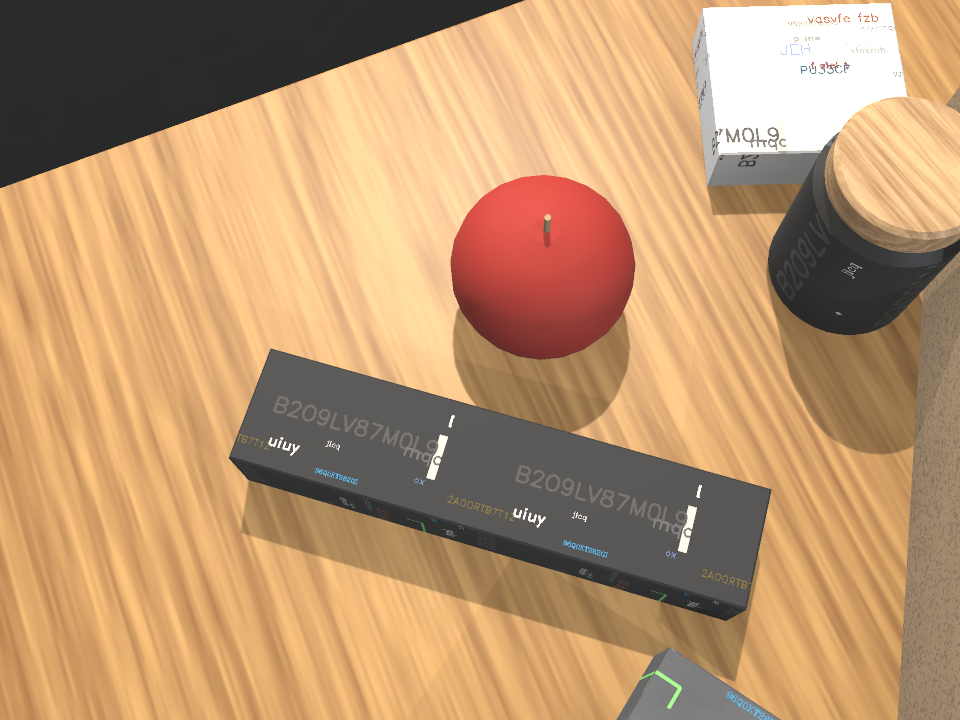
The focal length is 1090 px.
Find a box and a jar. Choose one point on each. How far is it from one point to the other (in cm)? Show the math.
Box: at (504, 484), depth ≈ 41.1 cm
Jar: at (872, 218), depth ≈ 38.4 cm
Offset in the image plane ≈ 16.1 cm
Depth offset = 41.1 - 38.4 = 2.7 cm
Distance = √(offset in the image plane² + depth offset²) = √(16.1² + 2.7²) = 16.3 cm
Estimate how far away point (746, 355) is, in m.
0.47
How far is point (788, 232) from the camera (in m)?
0.44
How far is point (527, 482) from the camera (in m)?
0.41
